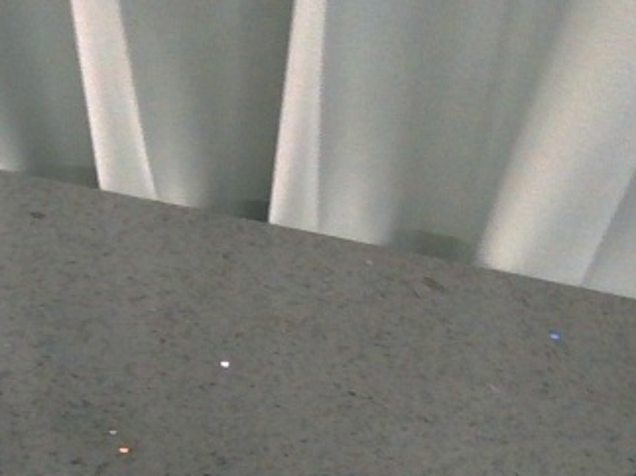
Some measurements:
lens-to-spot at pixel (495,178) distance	51.8 centimetres
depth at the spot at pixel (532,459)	42.8 centimetres
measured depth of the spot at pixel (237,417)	43.3 centimetres
